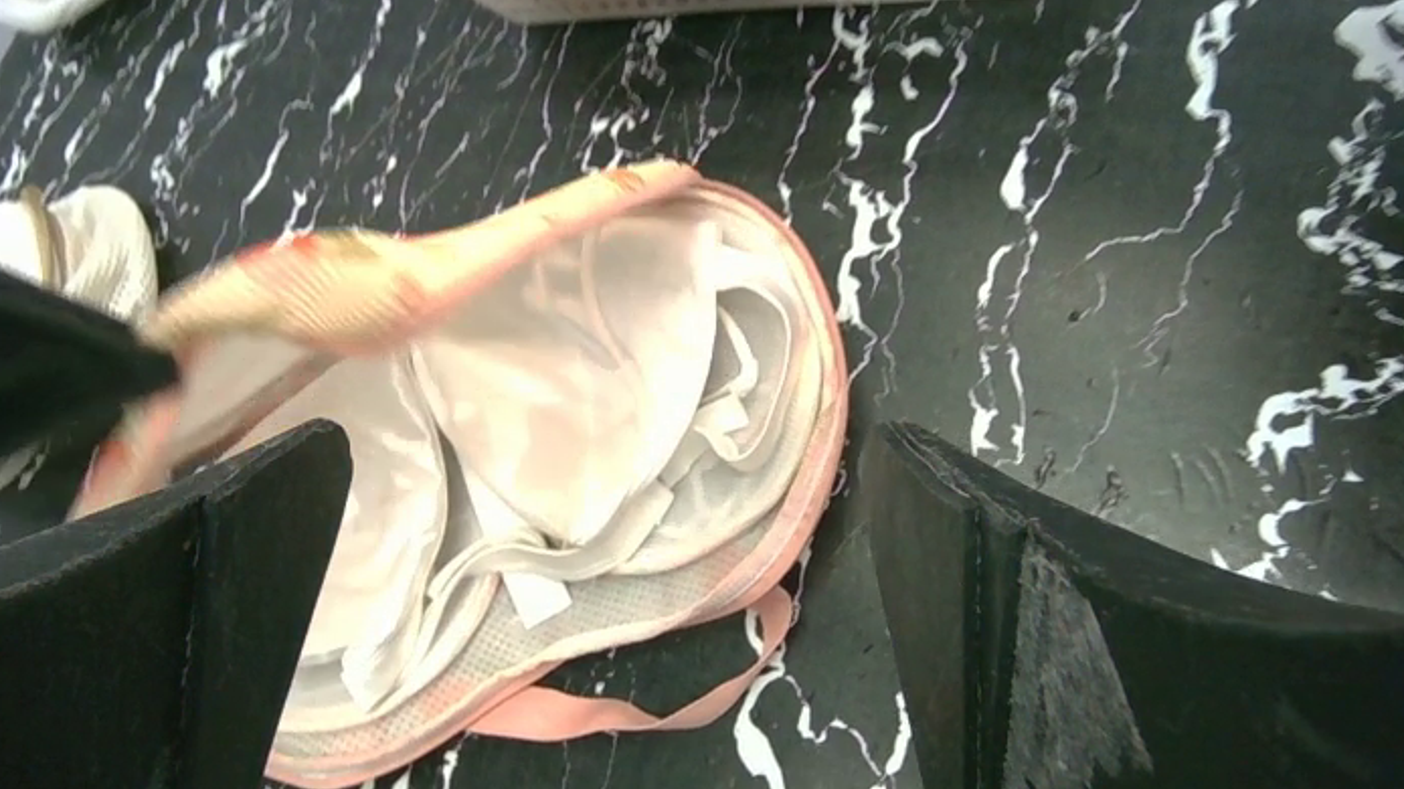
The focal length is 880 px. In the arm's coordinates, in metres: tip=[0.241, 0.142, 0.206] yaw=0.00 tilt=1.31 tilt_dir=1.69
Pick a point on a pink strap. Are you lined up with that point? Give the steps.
Pink strap: at (539, 713)
Where the gripper would land if it went straight down: (833, 582)
Gap right in the image: about -0.115 m
Gap up in the image: about -0.042 m
Image right, in the arm's axes = (cos(yaw), sin(yaw)) = (cos(0.00), sin(0.00)) = (1.000, 0.000)
Image up, in the arm's axes = (-sin(yaw), cos(yaw)) = (0.000, 1.000)
Move = gap right * image right + gap up * image up = -0.115 * (1.000, 0.000) + (-0.042) * (0.000, 1.000) = (-0.115, -0.042) m
Target = tip + move = (0.241, 0.142) + (-0.115, -0.042) = (0.126, 0.100) m
Length of the move = sqrt((-0.115)^2 + (-0.042)^2) = 0.122 m
Lined up (within 0.02 m)? 0.122 >= 0.02, so no
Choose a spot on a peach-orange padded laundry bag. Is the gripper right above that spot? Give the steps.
Peach-orange padded laundry bag: at (569, 359)
Where the gripper would land if it went straight down: (833, 582)
Gap right in the image: about -0.081 m
Gap up in the image: about 0.080 m
Image right, in the arm's axes = (cos(yaw), sin(yaw)) = (cos(0.00), sin(0.00)) = (1.000, 0.000)
Image up, in the arm's axes = (-sin(yaw), cos(yaw)) = (0.000, 1.000)
Move = gap right * image right + gap up * image up = -0.081 * (1.000, 0.000) + 0.080 * (0.000, 1.000) = (-0.081, 0.080) m
Target = tip + move = (0.241, 0.142) + (-0.081, 0.080) = (0.160, 0.222) m
Length of the move = sqrt((-0.081)^2 + 0.080^2) = 0.114 m
Lined up (within 0.02 m)? 0.114 >= 0.02, so no
